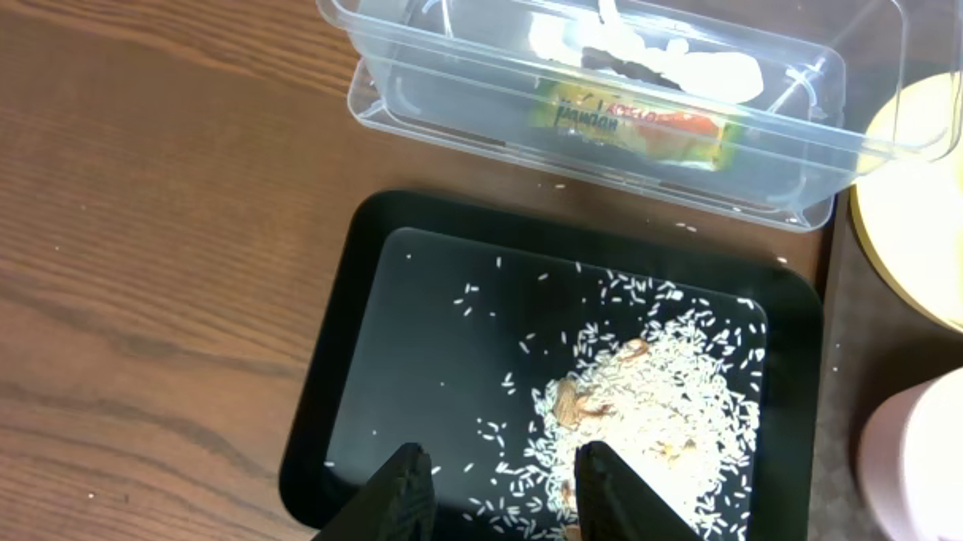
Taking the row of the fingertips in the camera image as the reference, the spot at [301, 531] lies below it.
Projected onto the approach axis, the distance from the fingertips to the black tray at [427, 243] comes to 0.24 meters.
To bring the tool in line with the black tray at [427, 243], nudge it left.
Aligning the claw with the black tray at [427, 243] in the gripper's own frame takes 0.04 meters left and 0.05 meters down.
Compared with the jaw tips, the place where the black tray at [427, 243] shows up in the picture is higher.
